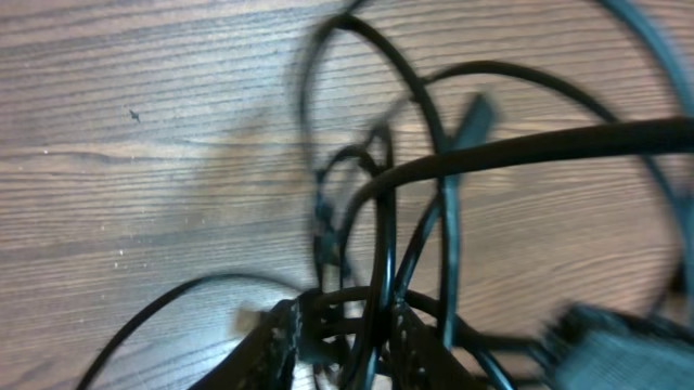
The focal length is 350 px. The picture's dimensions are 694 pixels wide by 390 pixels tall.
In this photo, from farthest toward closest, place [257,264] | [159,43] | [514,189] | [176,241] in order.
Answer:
[514,189], [257,264], [176,241], [159,43]

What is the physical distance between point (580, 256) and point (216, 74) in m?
0.424

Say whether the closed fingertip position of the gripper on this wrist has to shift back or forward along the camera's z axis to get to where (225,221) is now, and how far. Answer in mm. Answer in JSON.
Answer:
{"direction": "forward", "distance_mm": 194}

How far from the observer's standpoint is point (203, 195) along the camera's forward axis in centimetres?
28.1

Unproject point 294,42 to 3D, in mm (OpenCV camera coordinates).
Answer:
(-43, -122, 280)

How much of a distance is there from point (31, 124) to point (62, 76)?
0.039 metres

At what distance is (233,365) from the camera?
0.060 meters

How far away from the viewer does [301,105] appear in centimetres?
29.0

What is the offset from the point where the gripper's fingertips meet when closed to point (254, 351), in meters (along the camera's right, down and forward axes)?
(-0.016, -0.005, -0.030)

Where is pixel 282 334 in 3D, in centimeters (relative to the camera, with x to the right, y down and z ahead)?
(-1.4, 3.0, 7.7)

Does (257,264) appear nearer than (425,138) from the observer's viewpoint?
Yes

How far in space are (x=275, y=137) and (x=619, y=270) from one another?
1.421 ft

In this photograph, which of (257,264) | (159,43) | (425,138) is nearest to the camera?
(159,43)

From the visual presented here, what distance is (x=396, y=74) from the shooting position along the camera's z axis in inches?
12.09

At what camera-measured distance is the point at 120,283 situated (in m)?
0.276

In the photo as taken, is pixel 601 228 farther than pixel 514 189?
Yes

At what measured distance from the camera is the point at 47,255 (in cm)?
25.9

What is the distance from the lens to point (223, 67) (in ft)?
0.884

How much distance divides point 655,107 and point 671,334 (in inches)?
17.33

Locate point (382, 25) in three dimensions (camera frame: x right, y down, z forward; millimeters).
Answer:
(29, -144, 297)

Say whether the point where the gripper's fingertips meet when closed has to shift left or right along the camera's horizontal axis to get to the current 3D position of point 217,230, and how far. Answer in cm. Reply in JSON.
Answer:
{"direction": "left", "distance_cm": 10.6}

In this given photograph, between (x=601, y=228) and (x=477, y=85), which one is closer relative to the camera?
(x=477, y=85)

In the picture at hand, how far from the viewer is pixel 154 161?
0.268 m

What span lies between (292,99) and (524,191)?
0.828 ft

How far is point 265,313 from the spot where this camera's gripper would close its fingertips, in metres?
0.239

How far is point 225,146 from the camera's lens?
280 mm

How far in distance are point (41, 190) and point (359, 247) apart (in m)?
0.248
